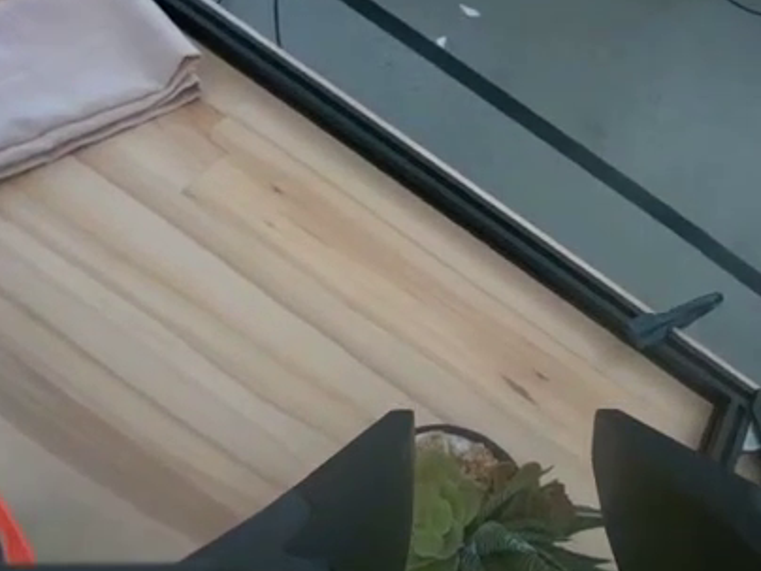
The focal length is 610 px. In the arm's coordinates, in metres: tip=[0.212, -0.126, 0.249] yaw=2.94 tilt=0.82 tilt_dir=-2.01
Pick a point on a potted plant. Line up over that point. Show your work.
Potted plant: at (494, 566)
Going straight down, the gripper lands at: (358, 546)
Gap right in the image ≈ 0.052 m
Gap up in the image ≈ -0.014 m
Image right, in the arm's axes = (cos(yaw), sin(yaw)) = (cos(2.94), sin(2.94)) = (-0.980, 0.200)
Image up, in the arm's axes = (-sin(yaw), cos(yaw)) = (-0.200, -0.980)
Move = gap right * image right + gap up * image up = 0.052 * (-0.980, 0.200) + (-0.014) * (-0.200, -0.980) = (-0.048, 0.024) m
Target = tip + move = (0.212, -0.126) + (-0.048, 0.024) = (0.164, -0.102) m
Length of the move = sqrt((-0.048)^2 + 0.024^2) = 0.054 m
Lined up before the move (within 0.02 m)? 0.054 >= 0.02, so no
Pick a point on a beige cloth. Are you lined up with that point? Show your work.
Beige cloth: at (0, 85)
Going straight down, the gripper lands at: (358, 546)
Gap right in the image ≈ -0.249 m
Gap up in the image ≈ 0.268 m
Image right, in the arm's axes = (cos(yaw), sin(yaw)) = (cos(2.94), sin(2.94)) = (-0.980, 0.200)
Image up, in the arm's axes = (-sin(yaw), cos(yaw)) = (-0.200, -0.980)
Move = gap right * image right + gap up * image up = -0.249 * (-0.980, 0.200) + 0.268 * (-0.200, -0.980) = (0.190, -0.312) m
Target = tip + move = (0.212, -0.126) + (0.190, -0.312) = (0.402, -0.438) m
Length of the move = sqrt(0.190^2 + (-0.312)^2) = 0.365 m
Lined up (within 0.02 m)? 0.365 >= 0.02, so no
